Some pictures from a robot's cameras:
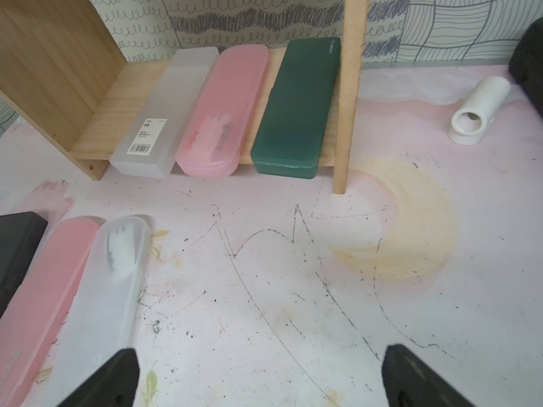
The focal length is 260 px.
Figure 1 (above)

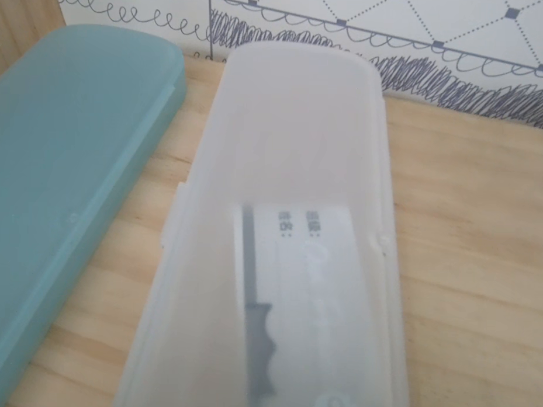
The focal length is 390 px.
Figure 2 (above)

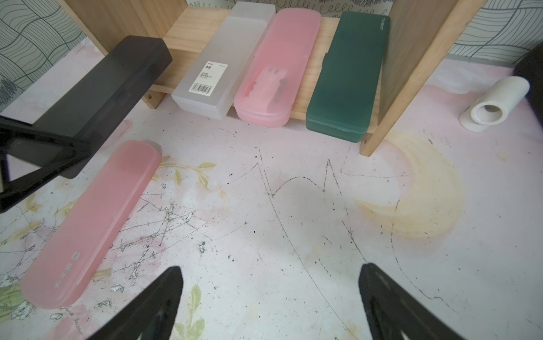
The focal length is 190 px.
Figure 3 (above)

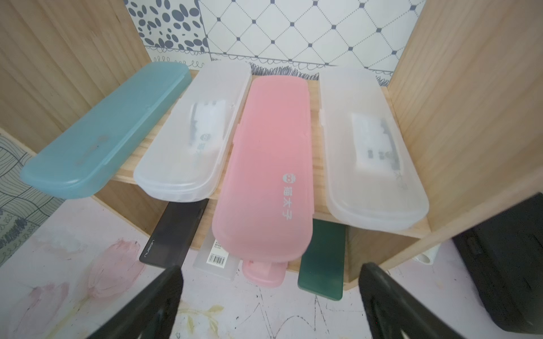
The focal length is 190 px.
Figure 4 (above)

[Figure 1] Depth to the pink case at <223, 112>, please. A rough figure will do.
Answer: 32cm
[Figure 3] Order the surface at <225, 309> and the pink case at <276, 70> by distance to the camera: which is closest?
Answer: the surface at <225, 309>
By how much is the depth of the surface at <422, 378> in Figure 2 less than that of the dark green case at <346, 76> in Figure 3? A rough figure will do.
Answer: 11cm
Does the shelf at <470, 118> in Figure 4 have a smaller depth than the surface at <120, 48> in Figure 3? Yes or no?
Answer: yes
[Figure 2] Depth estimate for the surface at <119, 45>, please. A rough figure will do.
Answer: 19cm
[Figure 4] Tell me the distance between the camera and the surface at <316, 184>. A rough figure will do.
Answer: 18cm
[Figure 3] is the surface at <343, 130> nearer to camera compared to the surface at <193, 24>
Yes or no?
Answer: yes
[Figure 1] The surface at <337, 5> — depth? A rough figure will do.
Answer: 43cm
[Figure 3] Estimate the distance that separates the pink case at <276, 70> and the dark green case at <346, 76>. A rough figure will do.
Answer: 9cm
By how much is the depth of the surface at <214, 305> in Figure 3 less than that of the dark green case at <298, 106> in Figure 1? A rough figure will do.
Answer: 8cm
